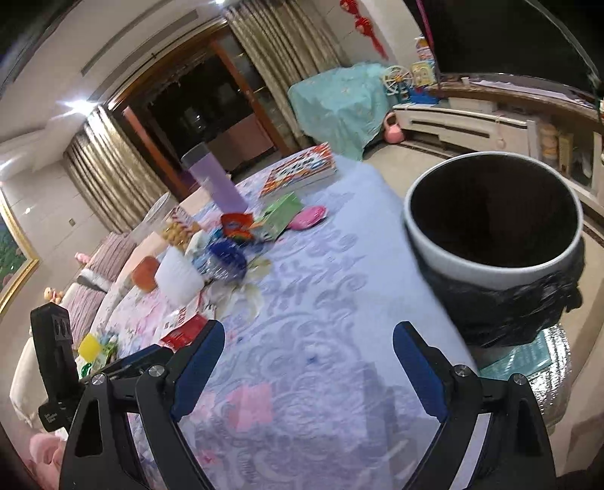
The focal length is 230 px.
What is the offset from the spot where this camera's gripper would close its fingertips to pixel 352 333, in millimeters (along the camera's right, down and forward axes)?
(35, 23, 46)

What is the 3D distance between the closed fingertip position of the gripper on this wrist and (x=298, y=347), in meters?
0.075

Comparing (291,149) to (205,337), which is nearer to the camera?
(205,337)

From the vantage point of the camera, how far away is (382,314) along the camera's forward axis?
0.567 feet

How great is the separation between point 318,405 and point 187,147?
12.953ft

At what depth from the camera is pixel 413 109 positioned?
1.243 m

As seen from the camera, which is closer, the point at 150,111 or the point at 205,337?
the point at 205,337

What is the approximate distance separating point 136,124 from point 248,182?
2.641 meters

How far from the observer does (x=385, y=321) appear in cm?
16.7

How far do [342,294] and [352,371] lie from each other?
74 mm

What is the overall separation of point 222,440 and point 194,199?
2.127 metres

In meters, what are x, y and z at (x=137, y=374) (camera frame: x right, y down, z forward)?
(-0.150, 0.103, 0.146)

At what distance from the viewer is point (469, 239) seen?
0.926 feet

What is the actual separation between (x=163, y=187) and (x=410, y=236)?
2935 millimetres

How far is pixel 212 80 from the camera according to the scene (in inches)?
96.58

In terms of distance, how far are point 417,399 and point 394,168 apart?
1.556 meters

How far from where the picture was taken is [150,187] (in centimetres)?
222.5

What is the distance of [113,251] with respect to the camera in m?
1.850

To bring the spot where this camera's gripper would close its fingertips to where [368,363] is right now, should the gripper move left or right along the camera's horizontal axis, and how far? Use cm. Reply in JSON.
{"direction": "right", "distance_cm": 4.3}

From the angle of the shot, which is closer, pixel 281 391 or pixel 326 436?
pixel 326 436

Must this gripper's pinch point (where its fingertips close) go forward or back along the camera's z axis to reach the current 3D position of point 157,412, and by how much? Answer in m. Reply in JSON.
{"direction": "back", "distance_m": 0.082}

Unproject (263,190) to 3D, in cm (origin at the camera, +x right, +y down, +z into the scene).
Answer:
(-9.1, -14.4, 46.7)

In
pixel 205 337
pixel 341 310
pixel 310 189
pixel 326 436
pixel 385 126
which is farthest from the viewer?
pixel 385 126

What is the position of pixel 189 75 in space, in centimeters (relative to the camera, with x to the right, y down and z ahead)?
(-172.2, -268.7, 227.2)

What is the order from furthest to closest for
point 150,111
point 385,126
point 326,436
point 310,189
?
1. point 150,111
2. point 385,126
3. point 310,189
4. point 326,436

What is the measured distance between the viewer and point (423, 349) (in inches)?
3.24

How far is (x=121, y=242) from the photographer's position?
2.051 metres
